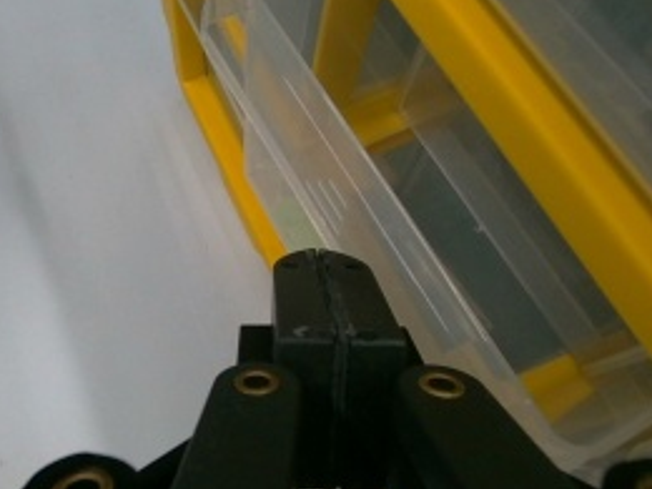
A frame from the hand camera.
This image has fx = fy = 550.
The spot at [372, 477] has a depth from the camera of 3.4in.
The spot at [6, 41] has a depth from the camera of 13.7in.
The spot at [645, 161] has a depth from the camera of 3.7in.
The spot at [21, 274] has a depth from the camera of 11.3in.
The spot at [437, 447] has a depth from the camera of 2.5in.
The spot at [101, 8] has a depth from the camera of 14.6in.
